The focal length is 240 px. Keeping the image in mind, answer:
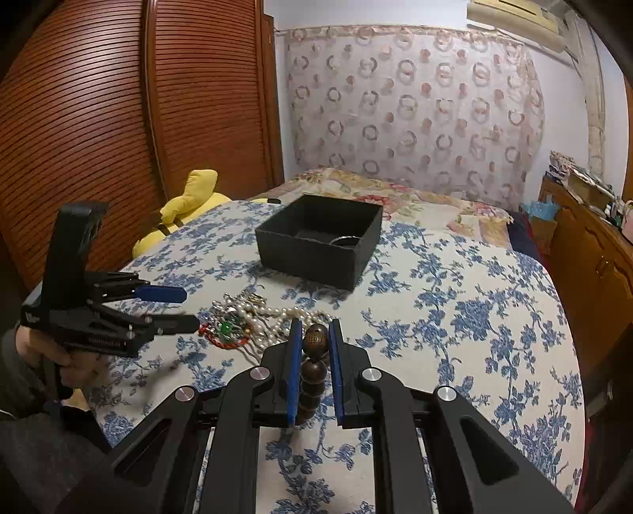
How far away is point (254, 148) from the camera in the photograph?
124.6cm

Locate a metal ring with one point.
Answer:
[346,239]

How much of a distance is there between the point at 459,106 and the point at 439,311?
2.02 m

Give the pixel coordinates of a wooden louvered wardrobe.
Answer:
(119, 119)

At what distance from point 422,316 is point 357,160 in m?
2.11

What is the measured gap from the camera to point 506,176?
1.46m

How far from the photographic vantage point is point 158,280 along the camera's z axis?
312 mm

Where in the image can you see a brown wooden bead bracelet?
(315, 340)

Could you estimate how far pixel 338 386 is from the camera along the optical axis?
0.08 meters

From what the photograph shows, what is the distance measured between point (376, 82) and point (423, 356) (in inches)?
85.24

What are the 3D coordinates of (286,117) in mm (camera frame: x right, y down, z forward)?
(-284, -1458, 2053)

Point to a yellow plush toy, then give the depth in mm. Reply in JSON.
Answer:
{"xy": [190, 206], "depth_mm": 685}

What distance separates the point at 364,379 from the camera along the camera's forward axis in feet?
0.24

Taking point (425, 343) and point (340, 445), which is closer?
point (340, 445)

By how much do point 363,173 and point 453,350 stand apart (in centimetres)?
215.6

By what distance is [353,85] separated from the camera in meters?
1.66

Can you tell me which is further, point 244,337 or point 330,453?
point 244,337

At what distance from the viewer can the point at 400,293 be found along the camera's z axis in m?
0.27

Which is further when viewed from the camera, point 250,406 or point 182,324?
point 182,324

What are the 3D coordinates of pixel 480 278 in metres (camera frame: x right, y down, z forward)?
(0.222, 0.015, 0.275)

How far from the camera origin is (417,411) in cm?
6.4

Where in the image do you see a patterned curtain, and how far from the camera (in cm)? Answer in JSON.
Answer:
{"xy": [415, 111], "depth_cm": 158.2}
